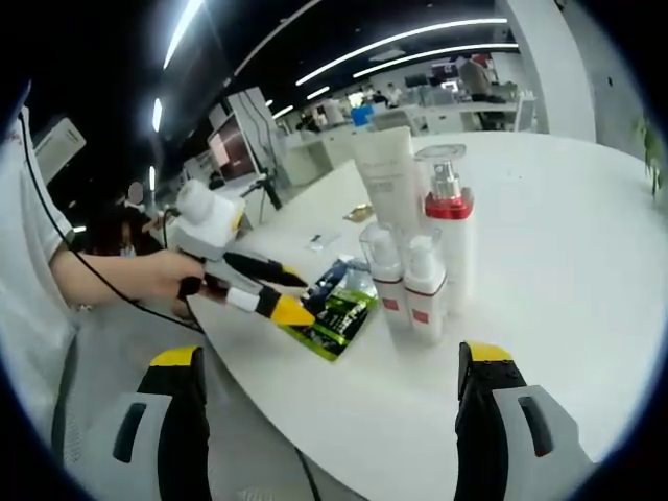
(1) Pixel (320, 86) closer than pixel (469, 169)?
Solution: No.
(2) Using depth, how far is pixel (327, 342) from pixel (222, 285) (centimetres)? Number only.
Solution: 13.6
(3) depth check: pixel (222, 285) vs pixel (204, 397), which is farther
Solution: pixel (222, 285)
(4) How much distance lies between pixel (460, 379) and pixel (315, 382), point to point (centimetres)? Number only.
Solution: 16.9
